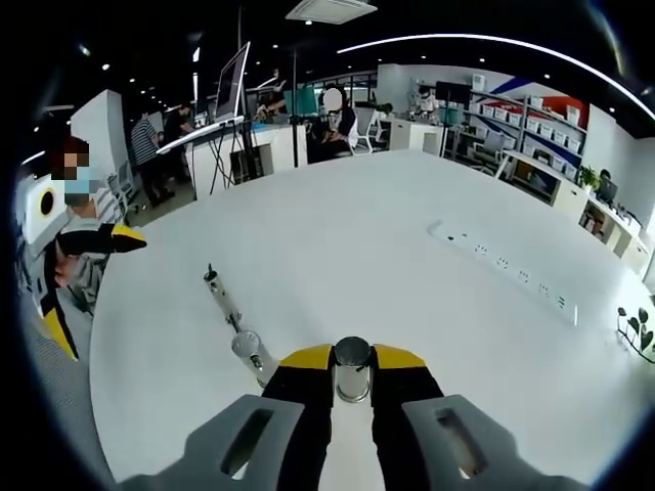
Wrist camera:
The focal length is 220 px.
> Depth-wise, the point at 181,117 or the point at 444,175: which comes first?
[A] the point at 444,175 [B] the point at 181,117
[A] the point at 444,175
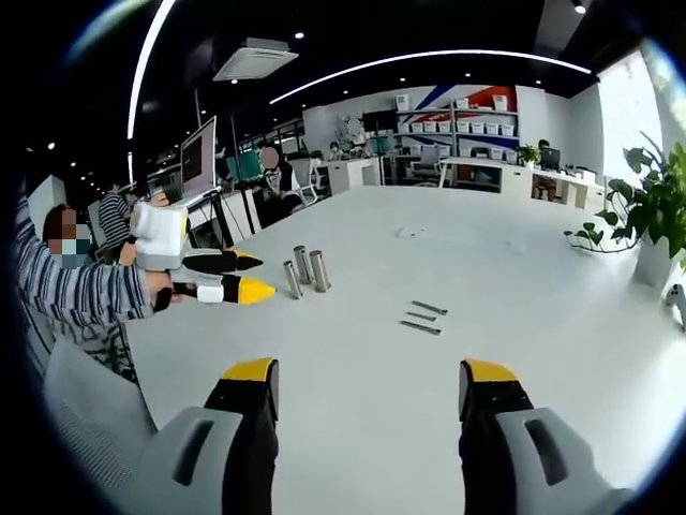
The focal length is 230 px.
> Depth-wise, the point at 270,444 or the point at 188,151: which comes first?
[A] the point at 270,444 [B] the point at 188,151
[A] the point at 270,444
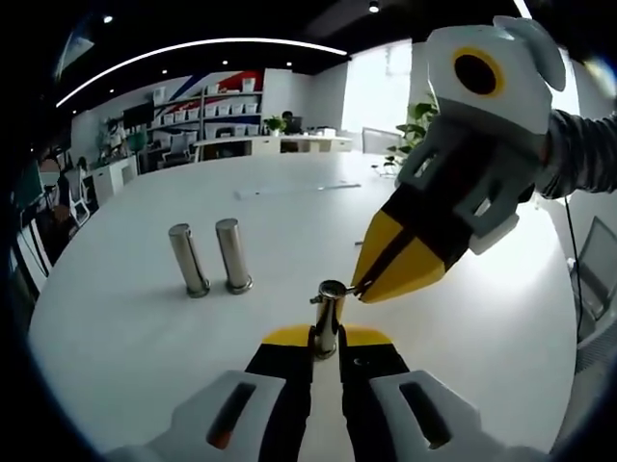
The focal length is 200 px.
> Depth-wise, the point at 199,360 or the point at 164,126: which comes first?
[A] the point at 199,360 [B] the point at 164,126
[A] the point at 199,360
